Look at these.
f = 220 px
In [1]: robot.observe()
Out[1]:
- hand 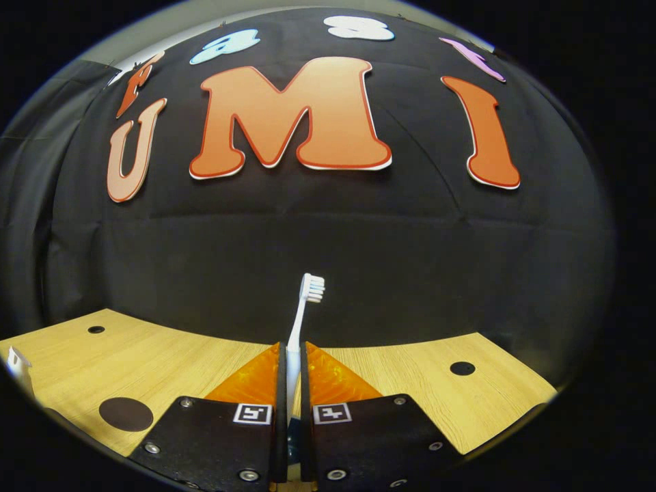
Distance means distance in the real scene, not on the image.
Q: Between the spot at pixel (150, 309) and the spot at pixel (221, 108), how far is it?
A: 55.0 centimeters
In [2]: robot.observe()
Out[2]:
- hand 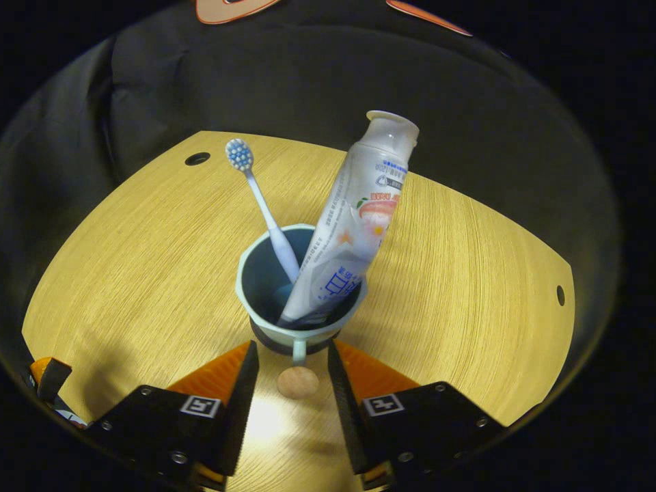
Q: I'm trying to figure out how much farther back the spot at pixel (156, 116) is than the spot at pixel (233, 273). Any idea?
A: 13.7 centimeters
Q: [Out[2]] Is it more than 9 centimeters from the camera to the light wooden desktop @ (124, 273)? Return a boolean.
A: True
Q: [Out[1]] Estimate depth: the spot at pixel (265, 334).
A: 38.1 centimeters
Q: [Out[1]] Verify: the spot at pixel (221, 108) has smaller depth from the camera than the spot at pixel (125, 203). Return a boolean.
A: True
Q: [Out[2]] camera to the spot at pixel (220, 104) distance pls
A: 36.6 centimeters
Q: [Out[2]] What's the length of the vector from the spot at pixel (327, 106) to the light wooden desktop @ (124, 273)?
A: 45.5 centimeters
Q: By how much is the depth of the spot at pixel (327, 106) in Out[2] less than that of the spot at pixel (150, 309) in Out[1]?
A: 6.5 centimeters
